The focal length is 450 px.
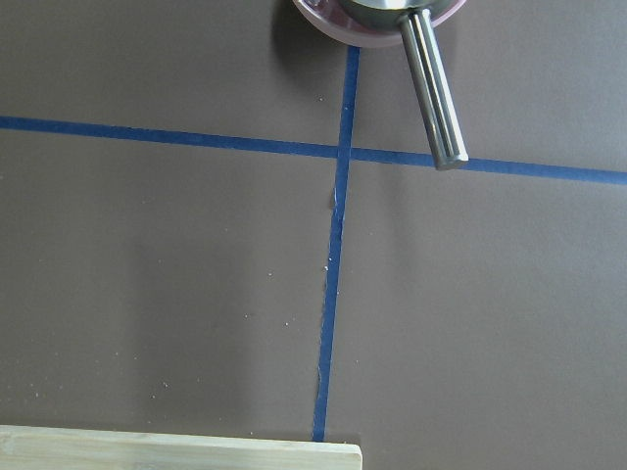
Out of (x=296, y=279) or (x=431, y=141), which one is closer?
(x=431, y=141)

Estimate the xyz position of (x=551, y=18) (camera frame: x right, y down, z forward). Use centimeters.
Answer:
(19.4, -17.7, 37.0)

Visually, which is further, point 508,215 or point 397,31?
point 508,215

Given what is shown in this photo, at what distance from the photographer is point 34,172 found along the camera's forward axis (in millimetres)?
365

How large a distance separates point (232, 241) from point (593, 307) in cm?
30.4

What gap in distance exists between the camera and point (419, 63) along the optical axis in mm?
266

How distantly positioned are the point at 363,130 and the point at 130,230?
0.676 feet

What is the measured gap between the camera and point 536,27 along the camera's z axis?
1.213 feet

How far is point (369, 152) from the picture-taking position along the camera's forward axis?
370 millimetres

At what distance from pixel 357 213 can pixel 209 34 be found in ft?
0.615

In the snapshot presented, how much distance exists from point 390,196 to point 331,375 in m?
0.155

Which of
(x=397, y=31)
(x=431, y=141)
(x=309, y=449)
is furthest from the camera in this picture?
(x=309, y=449)

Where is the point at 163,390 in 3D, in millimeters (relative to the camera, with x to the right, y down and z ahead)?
(-124, 129, 371)

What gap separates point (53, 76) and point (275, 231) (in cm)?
21.7

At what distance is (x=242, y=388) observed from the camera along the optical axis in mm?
372

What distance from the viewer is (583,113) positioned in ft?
1.222

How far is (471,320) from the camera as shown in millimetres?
375

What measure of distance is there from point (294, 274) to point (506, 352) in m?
0.188

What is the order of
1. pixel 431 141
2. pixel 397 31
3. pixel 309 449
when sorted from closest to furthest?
pixel 431 141 < pixel 397 31 < pixel 309 449

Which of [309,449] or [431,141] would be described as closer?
[431,141]

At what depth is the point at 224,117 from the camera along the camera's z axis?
1.202 feet

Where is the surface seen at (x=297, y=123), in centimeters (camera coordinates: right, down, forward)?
(-1.4, -8.9, 36.8)

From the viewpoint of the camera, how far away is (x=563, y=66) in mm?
371
